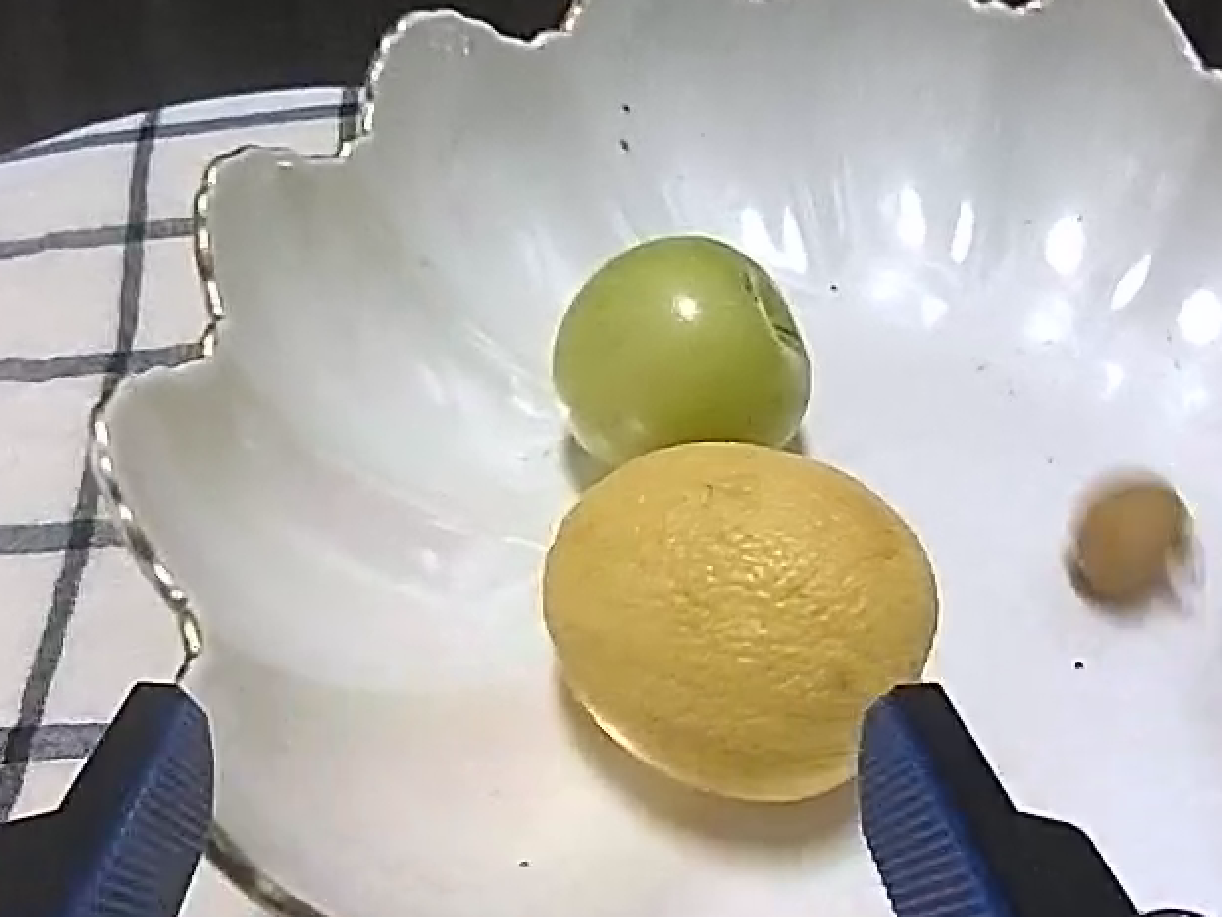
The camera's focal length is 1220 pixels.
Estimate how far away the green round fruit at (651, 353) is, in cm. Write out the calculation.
True size ≈ 4.7 cm
Opposite edges: (551, 370), (799, 330)
Size in pixels = √((799 − 551)² + (370 − 330)²) = 251 px
Distance from the camera = focal length × true size / size in pixels = 1220 × 4.7 / 251 = 22.8 cm
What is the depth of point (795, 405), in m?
0.224
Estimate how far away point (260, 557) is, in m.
0.189
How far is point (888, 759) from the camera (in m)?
0.106
